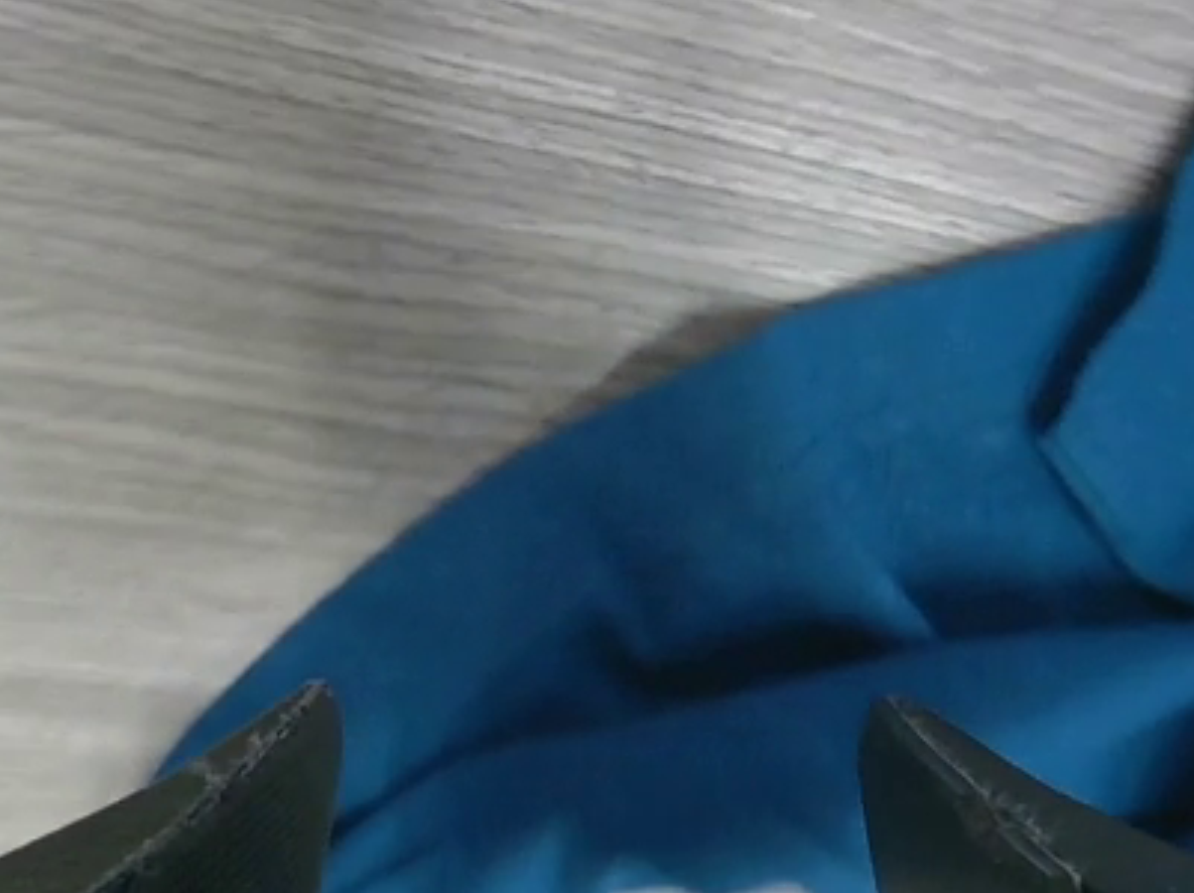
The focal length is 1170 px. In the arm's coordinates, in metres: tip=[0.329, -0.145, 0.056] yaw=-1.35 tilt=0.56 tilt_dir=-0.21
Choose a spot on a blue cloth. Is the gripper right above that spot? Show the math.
Blue cloth: pixel (1189, 492)
Where the gripper would land: (544, 596)
Error right in the image ≈ 0.113 m
Error up in the image ≈ 0.010 m
Image right, in the arm's axes = (cos(yaw), sin(yaw)) = (cos(-1.35), sin(-1.35)) = (0.219, -0.976)
Image up, in the arm's axes = (-sin(yaw), cos(yaw)) = (0.976, 0.219)
Move = error right × image right + error up × image up = 0.113 × (0.219, -0.976) + 0.010 × (0.976, 0.219) = (0.035, -0.108) m
Target = tip + move = (0.329, -0.145) + (0.035, -0.108) = (0.364, -0.253) m
Distance to move = √(0.035² + (-0.108)²) = 0.114 m
Lined up (within 0.02 m)? 0.114 ≥ 0.02, so no
